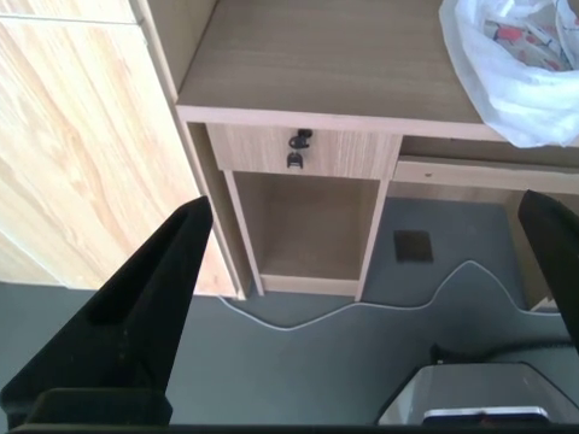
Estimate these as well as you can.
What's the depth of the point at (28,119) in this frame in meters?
Approximately 0.51m.

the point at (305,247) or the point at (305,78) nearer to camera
The point at (305,78).

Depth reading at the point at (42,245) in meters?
Approximately 0.76m.

